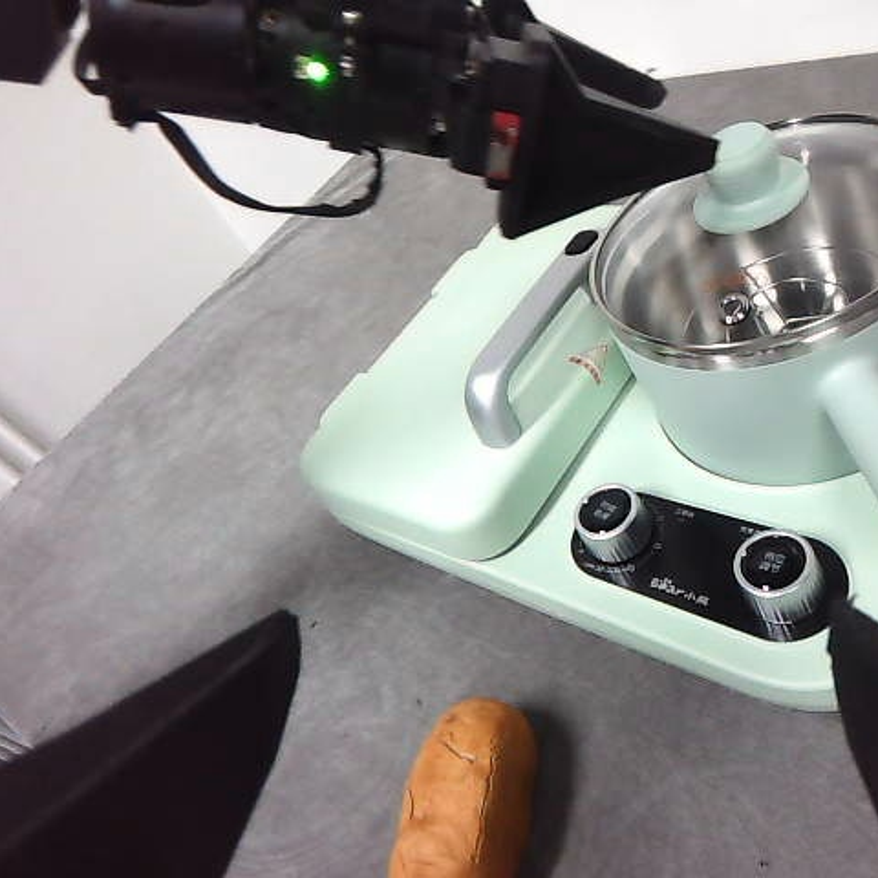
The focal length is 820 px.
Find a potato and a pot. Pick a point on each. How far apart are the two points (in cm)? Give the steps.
Potato: pixel (469, 789), depth ≈ 35.2 cm
Pot: pixel (787, 396), depth ≈ 33.2 cm
Gap across the image ≈ 21.1 cm
Depth gap = 35.2 - 33.2 = 2.0 cm
Distance = √(gap across the image² + depth gap²) = √(21.1² + 2.0²) = 21.2 cm
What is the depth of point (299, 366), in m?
0.744
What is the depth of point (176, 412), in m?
0.779
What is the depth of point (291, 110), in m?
0.280
